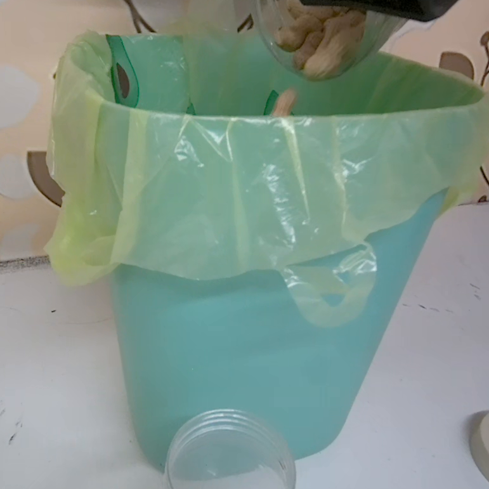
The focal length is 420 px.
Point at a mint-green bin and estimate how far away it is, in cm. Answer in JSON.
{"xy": [252, 225], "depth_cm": 16.8}
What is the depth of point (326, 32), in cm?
25.9
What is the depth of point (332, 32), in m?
0.256
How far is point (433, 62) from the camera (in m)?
0.615
